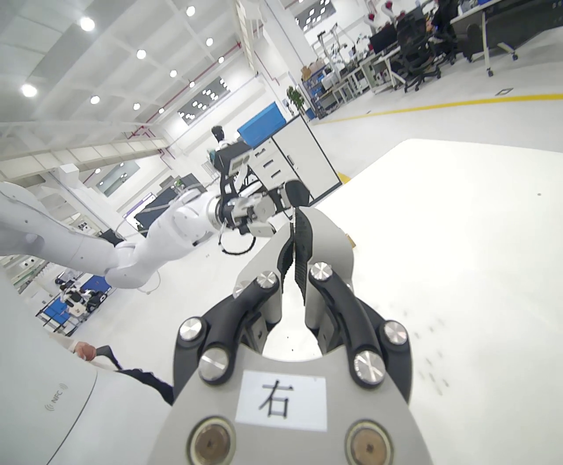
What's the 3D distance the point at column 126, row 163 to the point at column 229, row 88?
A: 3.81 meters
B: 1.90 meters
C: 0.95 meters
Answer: A
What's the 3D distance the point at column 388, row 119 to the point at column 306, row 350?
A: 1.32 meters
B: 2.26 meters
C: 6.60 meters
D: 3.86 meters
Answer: D
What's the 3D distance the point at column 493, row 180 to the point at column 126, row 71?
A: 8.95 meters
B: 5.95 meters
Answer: B
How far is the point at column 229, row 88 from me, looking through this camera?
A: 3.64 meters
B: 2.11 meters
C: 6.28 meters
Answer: C
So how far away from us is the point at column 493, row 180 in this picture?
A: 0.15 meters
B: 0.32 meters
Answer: B
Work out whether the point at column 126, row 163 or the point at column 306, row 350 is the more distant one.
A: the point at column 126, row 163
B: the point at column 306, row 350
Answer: A
